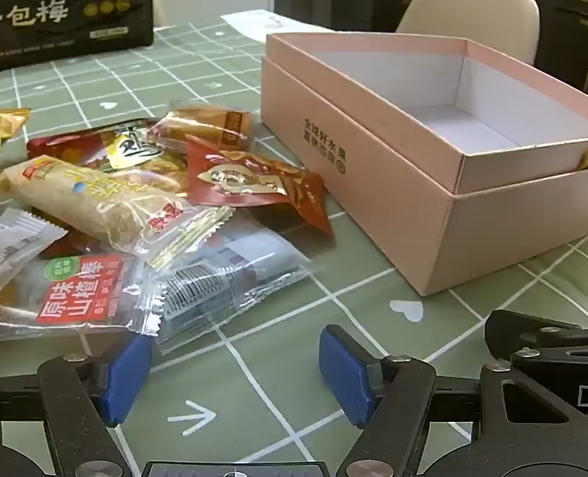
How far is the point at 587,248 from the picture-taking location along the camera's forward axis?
234 millimetres

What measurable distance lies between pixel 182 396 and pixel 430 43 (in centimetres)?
33.6

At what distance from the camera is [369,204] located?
221 millimetres

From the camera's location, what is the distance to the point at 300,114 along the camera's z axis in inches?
10.72

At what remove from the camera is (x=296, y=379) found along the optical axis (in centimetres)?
15.8

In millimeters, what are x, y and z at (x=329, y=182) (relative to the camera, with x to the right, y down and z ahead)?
(20, -31, 253)

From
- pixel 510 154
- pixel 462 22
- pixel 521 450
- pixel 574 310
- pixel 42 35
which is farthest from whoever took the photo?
pixel 462 22

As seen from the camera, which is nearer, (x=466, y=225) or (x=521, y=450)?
(x=521, y=450)

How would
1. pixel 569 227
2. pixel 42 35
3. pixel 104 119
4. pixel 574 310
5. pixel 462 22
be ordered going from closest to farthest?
pixel 574 310 → pixel 569 227 → pixel 104 119 → pixel 42 35 → pixel 462 22

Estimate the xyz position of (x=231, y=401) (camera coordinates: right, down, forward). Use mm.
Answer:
(-20, 55, 148)

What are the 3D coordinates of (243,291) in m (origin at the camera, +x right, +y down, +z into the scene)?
(-0.020, 0.021, 0.181)

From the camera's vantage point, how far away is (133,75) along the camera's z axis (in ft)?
1.344

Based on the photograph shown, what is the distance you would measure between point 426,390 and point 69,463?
0.221 ft

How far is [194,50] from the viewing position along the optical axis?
0.486 meters

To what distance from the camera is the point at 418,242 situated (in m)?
0.190

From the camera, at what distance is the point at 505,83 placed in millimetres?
334

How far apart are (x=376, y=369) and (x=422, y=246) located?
0.094 m

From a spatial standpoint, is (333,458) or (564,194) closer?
(333,458)

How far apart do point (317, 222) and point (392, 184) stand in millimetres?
41

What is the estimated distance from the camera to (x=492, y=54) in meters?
0.338

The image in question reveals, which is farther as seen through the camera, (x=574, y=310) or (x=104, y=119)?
(x=104, y=119)

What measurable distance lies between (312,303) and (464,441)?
84mm

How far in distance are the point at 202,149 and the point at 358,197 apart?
0.082 meters
